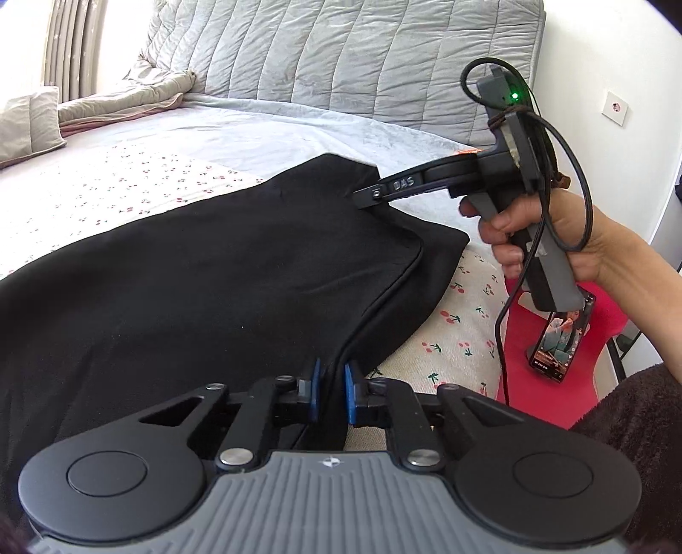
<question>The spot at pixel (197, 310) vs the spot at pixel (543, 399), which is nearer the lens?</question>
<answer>spot at pixel (197, 310)</answer>
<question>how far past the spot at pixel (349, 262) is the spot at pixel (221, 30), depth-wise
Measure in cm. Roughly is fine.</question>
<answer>62</answer>
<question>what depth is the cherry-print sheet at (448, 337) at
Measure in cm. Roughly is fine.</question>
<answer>21</answer>
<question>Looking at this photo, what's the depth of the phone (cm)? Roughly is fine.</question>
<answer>41</answer>
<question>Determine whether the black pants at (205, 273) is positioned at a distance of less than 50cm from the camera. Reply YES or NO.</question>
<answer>YES.</answer>
